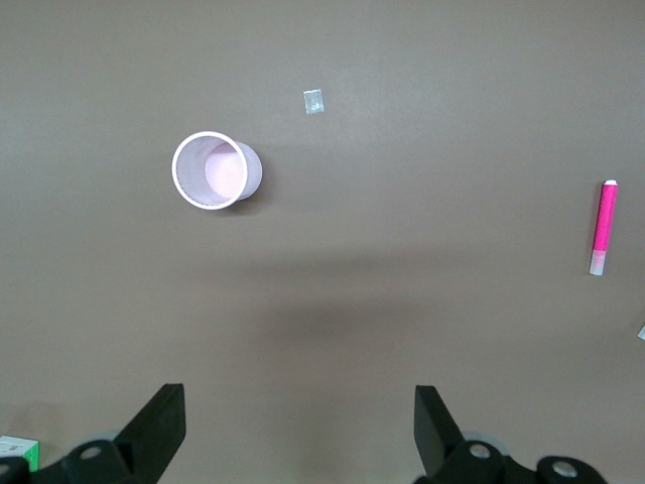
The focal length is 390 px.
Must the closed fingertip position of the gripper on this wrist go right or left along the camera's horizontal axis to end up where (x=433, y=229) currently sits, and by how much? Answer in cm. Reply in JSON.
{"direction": "right", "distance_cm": 16.2}

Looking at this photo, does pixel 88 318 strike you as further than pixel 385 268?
Yes

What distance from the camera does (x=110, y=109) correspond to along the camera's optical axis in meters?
0.53

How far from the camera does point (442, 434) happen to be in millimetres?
115

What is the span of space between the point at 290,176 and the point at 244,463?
476 millimetres

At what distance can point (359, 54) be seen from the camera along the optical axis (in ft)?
1.66

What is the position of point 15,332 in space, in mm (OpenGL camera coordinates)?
(-489, -136, -611)

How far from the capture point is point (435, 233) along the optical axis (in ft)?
1.80

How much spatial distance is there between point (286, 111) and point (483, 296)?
0.38 metres

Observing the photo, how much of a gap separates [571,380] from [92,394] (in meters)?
0.76

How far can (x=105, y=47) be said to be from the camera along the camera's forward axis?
51.8cm

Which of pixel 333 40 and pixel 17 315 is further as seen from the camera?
pixel 17 315

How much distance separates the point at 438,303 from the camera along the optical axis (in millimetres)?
571

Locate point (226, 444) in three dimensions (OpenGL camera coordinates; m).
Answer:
(-0.163, -0.325, -0.638)

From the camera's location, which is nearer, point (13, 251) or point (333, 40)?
point (333, 40)

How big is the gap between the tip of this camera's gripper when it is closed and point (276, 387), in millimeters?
480

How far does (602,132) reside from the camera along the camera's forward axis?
51.2 cm

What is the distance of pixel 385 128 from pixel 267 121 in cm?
16.0

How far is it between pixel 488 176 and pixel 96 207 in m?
0.56

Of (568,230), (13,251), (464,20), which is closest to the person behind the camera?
(464,20)

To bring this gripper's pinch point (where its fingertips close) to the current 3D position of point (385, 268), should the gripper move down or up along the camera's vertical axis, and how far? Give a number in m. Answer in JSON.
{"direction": "up", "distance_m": 0.030}

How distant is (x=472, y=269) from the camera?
0.56 meters

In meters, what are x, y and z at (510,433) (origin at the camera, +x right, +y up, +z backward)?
(0.291, -0.294, -0.610)

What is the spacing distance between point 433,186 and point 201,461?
578mm

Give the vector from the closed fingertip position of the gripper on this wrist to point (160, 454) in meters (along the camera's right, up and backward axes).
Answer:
(-0.044, -0.007, 0.036)

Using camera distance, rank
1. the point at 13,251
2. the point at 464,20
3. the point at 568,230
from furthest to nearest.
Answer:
the point at 13,251 > the point at 568,230 > the point at 464,20

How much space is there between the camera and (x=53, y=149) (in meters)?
0.55
